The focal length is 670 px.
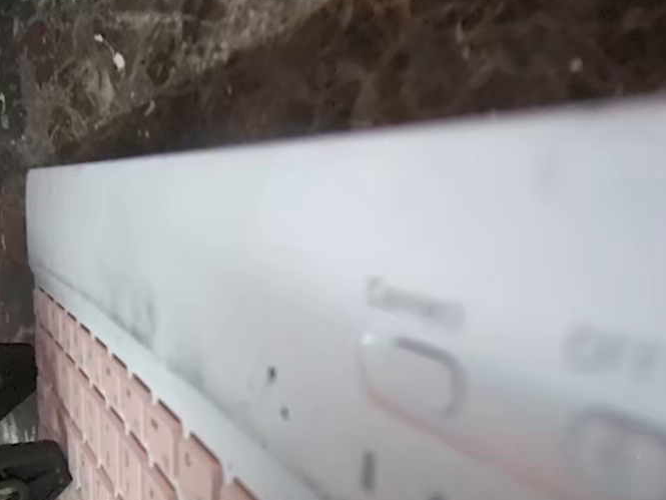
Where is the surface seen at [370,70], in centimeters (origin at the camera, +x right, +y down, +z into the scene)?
(0.5, -3.0, 13.6)

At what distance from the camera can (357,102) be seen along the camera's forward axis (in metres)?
0.139

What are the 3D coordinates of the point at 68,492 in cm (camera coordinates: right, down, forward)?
(-8.0, 6.8, 18.5)

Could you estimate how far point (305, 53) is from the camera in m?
0.147

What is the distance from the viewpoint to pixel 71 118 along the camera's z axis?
0.210 m

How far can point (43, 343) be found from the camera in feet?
0.707

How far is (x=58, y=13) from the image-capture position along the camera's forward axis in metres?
0.213

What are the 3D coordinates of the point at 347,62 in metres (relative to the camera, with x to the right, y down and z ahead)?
(0.001, -0.032, 0.140)

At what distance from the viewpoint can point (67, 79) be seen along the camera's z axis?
0.211 meters

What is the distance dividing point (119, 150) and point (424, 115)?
10.1 centimetres

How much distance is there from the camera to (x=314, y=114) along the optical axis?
0.145 metres

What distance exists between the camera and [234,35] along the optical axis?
16.0cm

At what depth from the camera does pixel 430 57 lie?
0.420ft
